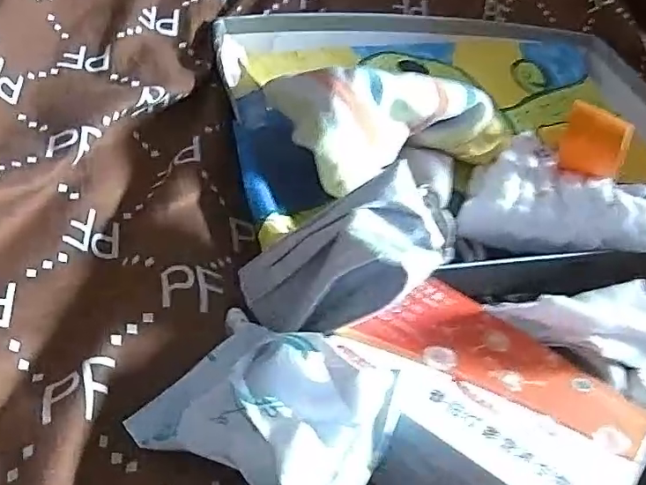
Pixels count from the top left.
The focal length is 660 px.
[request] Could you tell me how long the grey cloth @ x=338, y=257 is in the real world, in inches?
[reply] 4 in
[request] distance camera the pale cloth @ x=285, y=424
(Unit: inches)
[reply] 8 in
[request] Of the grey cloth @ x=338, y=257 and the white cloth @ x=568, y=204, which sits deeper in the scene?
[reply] the white cloth
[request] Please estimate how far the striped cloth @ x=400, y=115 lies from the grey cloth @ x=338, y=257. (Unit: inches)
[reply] 6 in
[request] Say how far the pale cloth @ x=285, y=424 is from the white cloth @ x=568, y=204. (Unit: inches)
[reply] 9 in
